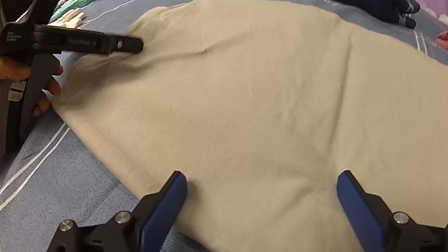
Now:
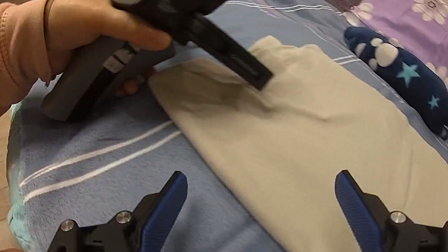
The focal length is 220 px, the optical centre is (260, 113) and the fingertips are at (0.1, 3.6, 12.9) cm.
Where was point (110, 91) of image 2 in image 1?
[26, 116]
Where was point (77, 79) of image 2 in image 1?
out of view
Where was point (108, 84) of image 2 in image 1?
[21, 112]
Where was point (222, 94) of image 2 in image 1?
[96, 79]
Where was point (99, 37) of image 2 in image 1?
out of view
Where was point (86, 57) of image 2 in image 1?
out of view
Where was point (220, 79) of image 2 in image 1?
[92, 68]
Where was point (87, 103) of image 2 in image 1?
[13, 136]
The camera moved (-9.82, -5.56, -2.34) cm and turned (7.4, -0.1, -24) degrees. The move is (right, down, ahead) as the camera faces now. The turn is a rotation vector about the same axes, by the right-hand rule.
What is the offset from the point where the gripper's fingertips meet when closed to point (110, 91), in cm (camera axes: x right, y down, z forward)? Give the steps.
In image 1: (26, 116)
Lens distortion: too large to triangulate
Depth ≈ 14.6 cm
Right of the camera ≈ -12.1 cm
Down from the camera ≈ -1.8 cm
Offset = (right, down, depth) − fingertips = (-12.1, -1.8, 14.6) − (0.1, 3.6, 12.9) = (-12.2, -5.4, 1.7) cm
Is that point where the fingertips would close? no
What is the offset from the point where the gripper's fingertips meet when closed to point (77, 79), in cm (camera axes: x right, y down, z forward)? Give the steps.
In image 1: out of view, so can't triangulate
Depth ≈ 11.4 cm
Right of the camera ≈ -13.1 cm
Down from the camera ≈ -2.4 cm
Offset = (right, down, depth) − fingertips = (-13.1, -2.4, 11.4) − (0.1, 3.6, 12.9) = (-13.2, -6.0, -1.5) cm
Is that point where the fingertips would close? no
